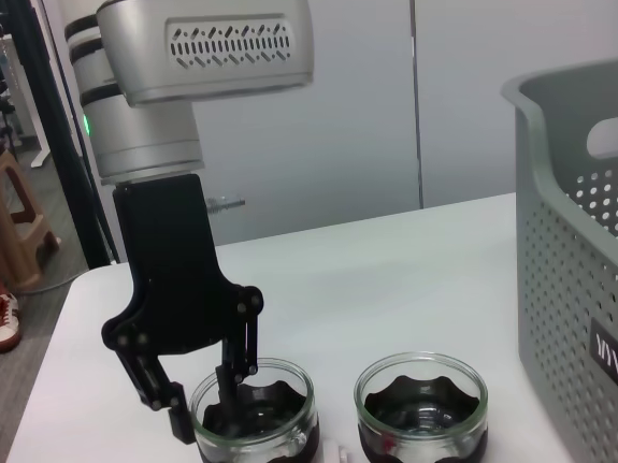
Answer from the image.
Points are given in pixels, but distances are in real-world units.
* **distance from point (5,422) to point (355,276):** 146.1 centimetres
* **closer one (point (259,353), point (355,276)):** Point (259,353)
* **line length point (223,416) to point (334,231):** 32.4 centimetres
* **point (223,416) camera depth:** 38.2 centimetres
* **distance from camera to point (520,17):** 68.8 centimetres
